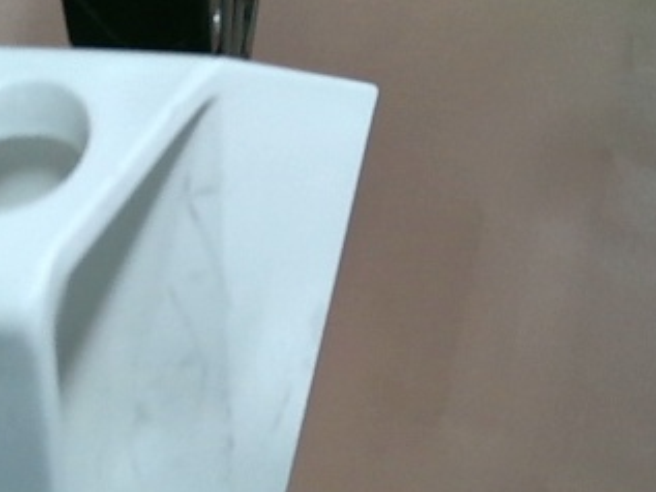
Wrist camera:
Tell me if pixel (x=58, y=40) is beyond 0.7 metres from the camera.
no
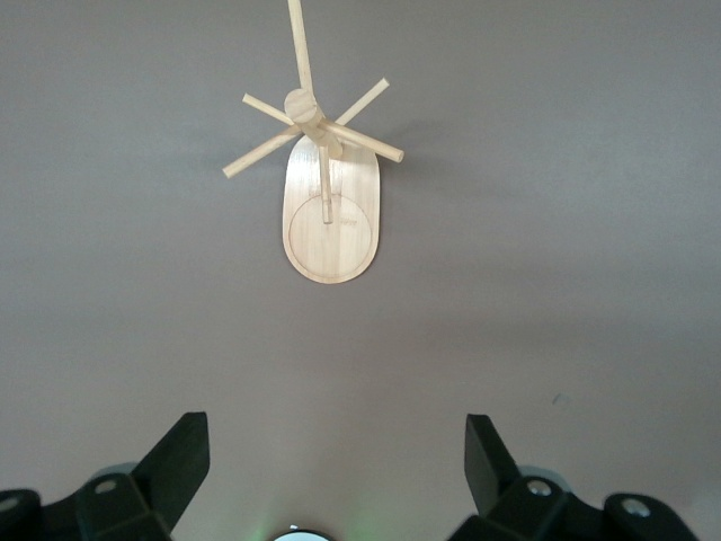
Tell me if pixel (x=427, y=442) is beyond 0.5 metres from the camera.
yes
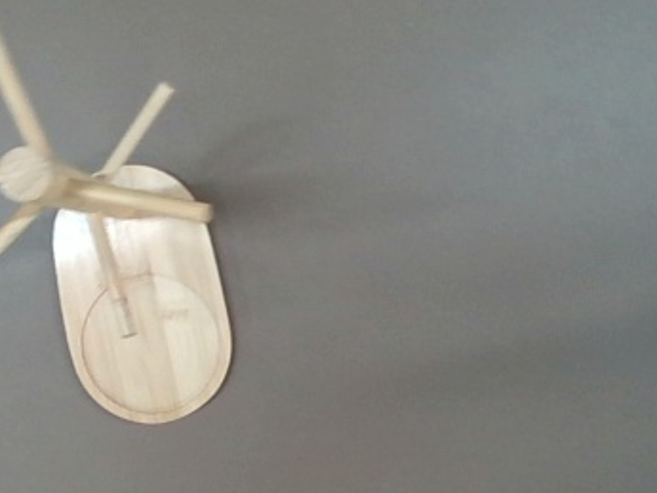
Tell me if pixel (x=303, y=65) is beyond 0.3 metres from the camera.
yes
